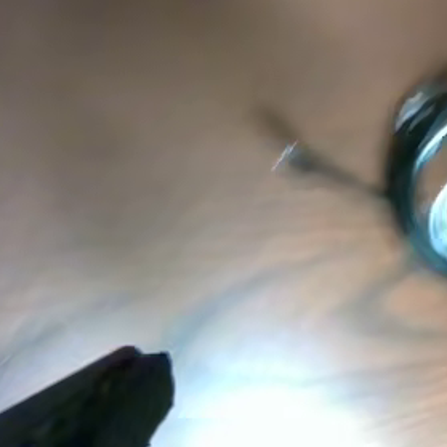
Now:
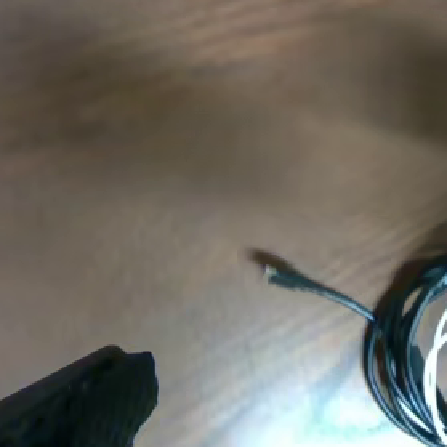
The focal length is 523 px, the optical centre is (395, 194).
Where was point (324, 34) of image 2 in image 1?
out of view
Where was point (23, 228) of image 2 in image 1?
[188, 4]
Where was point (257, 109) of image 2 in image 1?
[423, 6]
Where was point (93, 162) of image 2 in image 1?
out of view
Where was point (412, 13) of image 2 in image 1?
out of view
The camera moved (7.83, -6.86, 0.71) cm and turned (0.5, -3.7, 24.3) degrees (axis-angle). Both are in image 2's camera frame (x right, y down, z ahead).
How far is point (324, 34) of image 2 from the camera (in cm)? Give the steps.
Same point in image 1: out of view, so can't triangulate
Estimated depth ≈ 36.7 cm
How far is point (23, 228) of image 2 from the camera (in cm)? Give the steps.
Same point in image 1: (188, 4)
Lens distortion: too large to triangulate
Estimated depth ≈ 28.5 cm
